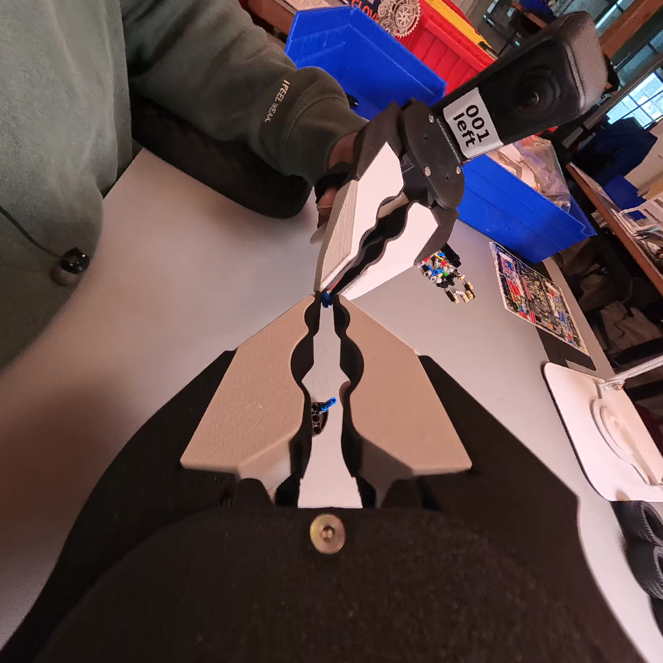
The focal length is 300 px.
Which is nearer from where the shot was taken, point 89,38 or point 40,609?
point 40,609

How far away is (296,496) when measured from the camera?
19.4 centimetres

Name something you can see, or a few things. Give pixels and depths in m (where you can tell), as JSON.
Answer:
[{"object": "instruction booklet", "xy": [540, 307], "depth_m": 0.514}, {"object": "blue pin", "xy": [325, 300]}]

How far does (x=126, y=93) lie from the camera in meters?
0.231

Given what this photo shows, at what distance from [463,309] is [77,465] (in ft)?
1.309

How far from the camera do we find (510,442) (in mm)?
70

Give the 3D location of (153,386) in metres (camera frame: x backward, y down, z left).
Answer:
(-0.185, 0.034, 0.110)

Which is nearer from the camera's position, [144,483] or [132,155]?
[144,483]

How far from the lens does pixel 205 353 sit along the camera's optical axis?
209mm

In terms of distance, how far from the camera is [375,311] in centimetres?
31.4

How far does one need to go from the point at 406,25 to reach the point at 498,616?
0.809 meters

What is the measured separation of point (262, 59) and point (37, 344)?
0.280m

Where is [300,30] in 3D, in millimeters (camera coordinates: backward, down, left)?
(-363, -376, 39)

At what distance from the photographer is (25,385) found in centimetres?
15.7

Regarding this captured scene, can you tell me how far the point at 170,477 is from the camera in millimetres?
62

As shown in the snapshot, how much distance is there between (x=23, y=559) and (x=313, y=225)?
318 mm

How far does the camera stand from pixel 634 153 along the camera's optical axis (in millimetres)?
2770

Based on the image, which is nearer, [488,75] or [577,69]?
[577,69]
